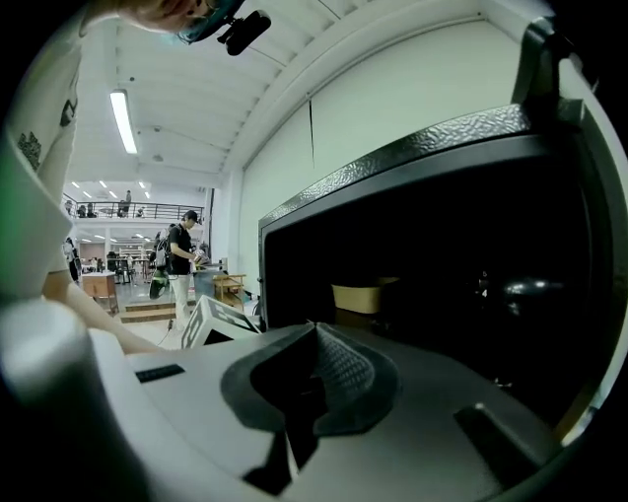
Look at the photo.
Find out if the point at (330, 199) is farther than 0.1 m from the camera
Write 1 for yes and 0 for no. 1
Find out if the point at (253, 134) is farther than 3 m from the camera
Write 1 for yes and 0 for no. 0
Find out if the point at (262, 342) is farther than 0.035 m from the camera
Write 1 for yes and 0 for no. 1
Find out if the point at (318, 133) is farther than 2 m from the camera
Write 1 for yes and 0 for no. 0
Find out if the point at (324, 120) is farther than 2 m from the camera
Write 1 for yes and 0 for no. 0
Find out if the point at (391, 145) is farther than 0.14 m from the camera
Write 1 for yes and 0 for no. 0
